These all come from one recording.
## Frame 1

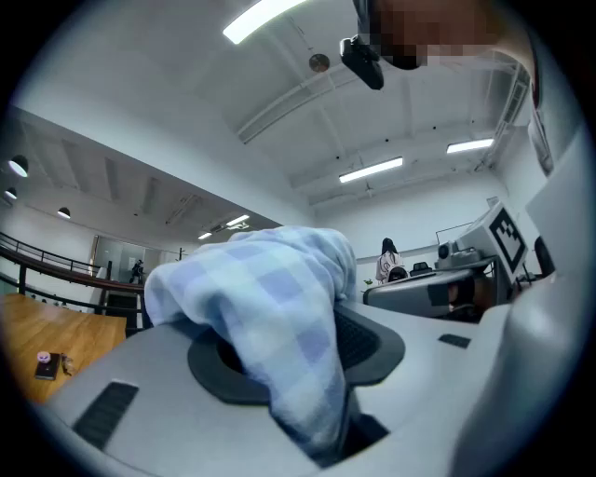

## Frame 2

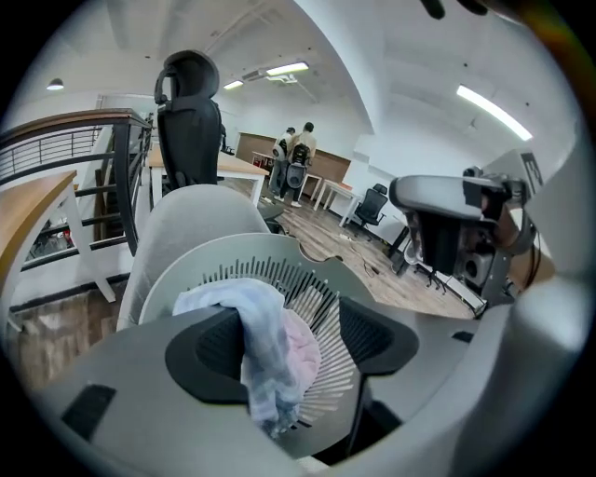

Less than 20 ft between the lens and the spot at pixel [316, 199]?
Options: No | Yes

Yes

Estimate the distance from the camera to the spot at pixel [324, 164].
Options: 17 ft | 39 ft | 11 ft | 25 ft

11 ft

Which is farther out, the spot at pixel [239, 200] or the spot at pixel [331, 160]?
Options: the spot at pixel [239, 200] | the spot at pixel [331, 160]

the spot at pixel [331, 160]

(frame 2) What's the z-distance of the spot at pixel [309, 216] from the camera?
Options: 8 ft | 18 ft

8 ft

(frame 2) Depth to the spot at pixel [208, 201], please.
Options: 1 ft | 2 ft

1 ft

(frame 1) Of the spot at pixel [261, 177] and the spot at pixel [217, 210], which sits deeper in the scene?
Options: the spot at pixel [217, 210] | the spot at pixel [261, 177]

the spot at pixel [217, 210]

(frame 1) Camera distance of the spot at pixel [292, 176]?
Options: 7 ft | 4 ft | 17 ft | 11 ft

11 ft

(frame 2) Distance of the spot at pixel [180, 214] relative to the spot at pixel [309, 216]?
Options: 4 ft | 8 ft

8 ft

